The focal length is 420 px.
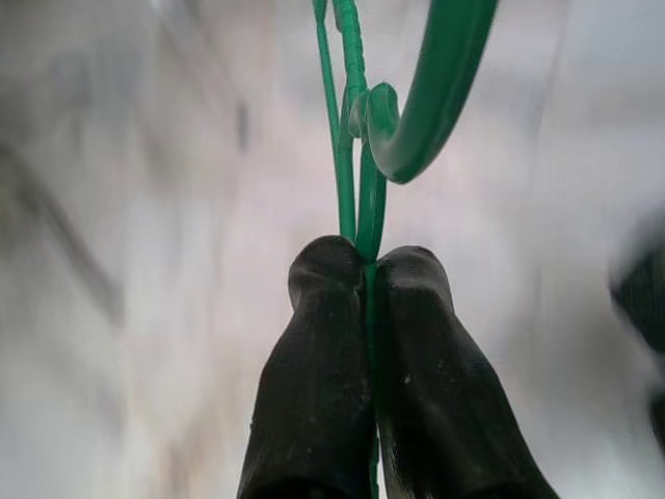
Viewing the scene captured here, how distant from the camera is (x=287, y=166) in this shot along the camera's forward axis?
85.0 cm

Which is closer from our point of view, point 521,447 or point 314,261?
point 521,447

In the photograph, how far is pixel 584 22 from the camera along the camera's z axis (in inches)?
32.99

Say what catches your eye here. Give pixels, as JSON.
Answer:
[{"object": "green hanger", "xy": [358, 156]}]

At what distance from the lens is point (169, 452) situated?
75.9cm

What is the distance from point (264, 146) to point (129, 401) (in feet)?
1.85

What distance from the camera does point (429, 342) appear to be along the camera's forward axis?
65 mm

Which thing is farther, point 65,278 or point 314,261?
point 65,278

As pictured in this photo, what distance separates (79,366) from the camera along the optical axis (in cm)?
82.4

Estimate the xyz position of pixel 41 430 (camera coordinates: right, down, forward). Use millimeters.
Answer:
(-566, 345, 813)

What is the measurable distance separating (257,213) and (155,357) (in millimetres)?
336

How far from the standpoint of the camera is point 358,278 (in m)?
0.09

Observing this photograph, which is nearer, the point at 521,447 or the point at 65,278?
the point at 521,447

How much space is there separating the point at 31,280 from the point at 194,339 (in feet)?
1.36

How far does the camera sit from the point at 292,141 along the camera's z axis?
86.3 centimetres

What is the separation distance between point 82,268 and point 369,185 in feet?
3.10

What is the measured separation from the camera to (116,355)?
0.81 meters

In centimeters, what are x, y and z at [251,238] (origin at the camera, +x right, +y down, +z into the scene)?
(-15.8, -2.7, 82.4)
